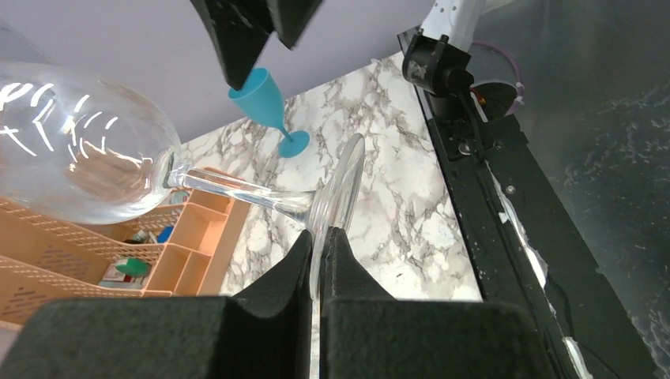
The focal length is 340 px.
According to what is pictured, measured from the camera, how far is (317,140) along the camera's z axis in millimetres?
701

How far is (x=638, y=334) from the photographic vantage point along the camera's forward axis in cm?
32.5

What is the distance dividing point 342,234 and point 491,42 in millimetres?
668

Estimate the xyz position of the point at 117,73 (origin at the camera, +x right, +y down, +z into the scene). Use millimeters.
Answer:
(-535, -291, 820)

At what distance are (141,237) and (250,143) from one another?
315mm

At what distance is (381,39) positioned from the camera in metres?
0.79

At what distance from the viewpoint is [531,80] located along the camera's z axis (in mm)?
556

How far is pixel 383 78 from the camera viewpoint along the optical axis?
0.73 m

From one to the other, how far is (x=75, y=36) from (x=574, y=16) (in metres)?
1.01

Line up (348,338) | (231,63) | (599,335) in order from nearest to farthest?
(348,338), (231,63), (599,335)

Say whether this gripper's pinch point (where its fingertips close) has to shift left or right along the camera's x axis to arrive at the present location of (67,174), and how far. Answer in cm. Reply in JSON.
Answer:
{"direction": "left", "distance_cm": 11.8}

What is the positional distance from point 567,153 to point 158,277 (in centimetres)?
63.2

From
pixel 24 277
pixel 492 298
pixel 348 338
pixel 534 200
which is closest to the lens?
pixel 348 338

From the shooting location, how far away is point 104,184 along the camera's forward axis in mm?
160

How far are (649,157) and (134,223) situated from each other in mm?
894

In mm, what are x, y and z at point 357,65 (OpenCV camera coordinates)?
(48, -316, 844)

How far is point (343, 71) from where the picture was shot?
852 millimetres

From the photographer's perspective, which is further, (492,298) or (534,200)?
(534,200)

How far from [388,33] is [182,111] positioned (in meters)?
0.57

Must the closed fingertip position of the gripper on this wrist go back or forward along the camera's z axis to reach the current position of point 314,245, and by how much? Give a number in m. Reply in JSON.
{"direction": "back", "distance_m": 0.029}

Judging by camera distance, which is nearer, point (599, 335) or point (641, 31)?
point (599, 335)

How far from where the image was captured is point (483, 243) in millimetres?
438

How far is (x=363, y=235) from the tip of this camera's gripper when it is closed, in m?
0.38

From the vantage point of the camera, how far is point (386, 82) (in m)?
0.72

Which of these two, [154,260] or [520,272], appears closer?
[520,272]

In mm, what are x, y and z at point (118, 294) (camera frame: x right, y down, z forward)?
(-376, 173, 579)

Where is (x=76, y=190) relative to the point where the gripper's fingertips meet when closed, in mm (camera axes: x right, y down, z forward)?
(-115, -20, 9)
